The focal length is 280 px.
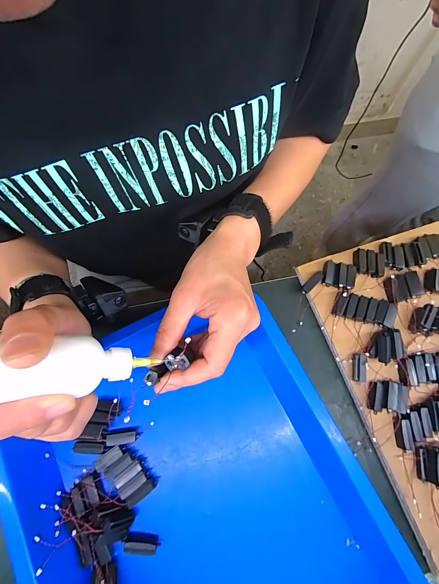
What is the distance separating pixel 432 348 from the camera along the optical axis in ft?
0.983

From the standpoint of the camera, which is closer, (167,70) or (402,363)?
(167,70)

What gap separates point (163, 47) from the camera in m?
0.164

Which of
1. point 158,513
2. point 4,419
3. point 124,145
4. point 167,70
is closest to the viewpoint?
point 4,419

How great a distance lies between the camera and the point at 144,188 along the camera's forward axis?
0.245 m

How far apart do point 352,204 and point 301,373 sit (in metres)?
0.657

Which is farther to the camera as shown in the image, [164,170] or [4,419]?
[164,170]

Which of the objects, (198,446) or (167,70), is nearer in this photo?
(167,70)

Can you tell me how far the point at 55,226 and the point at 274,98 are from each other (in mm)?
218

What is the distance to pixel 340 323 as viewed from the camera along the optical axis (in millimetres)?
304

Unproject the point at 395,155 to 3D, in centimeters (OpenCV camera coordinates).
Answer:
(35.1, -27.3, 55.2)

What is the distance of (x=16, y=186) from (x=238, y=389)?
10.56 inches

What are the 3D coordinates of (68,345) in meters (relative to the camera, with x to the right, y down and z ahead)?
(-0.085, 0.030, 0.154)

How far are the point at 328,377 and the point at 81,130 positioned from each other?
0.319 meters

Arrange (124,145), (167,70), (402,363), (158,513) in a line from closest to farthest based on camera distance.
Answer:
(167,70), (124,145), (158,513), (402,363)

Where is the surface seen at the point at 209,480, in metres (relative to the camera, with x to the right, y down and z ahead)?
(-0.009, 0.181, 0.264)

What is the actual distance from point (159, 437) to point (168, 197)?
0.764 feet

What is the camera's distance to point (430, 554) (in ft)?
0.803

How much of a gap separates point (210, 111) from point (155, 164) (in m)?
0.060

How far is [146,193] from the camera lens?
250mm

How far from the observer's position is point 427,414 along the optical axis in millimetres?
269

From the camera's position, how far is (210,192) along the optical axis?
0.262 m

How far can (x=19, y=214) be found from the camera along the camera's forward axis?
24.0 centimetres
